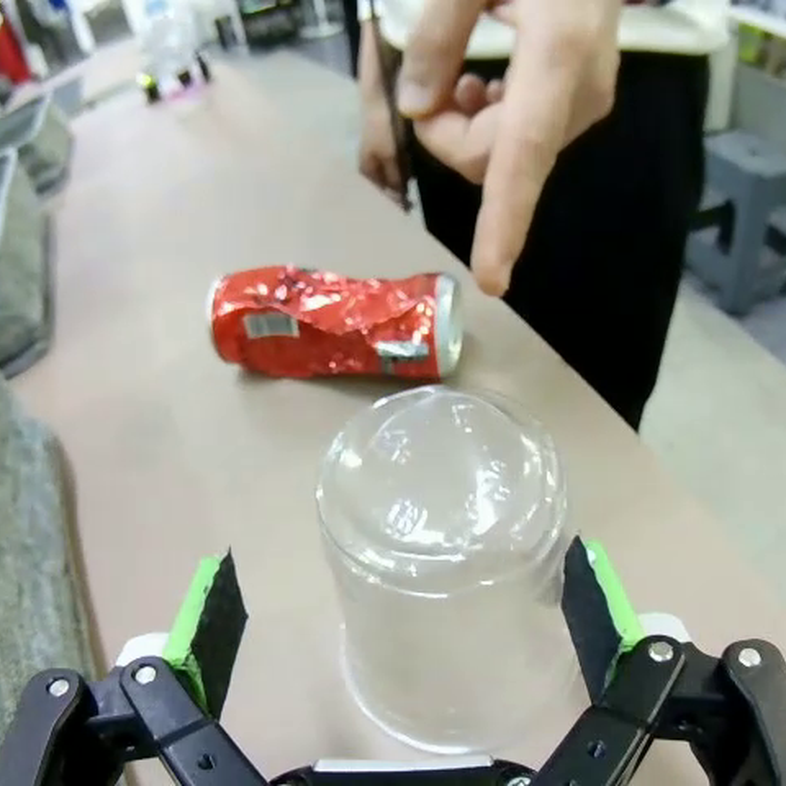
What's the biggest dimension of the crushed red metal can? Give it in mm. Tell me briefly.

Somewhere around 127 millimeters.

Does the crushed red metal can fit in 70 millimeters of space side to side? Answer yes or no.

yes

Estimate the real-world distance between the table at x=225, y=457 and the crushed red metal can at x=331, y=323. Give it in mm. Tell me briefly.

Approximately 83 millimeters.

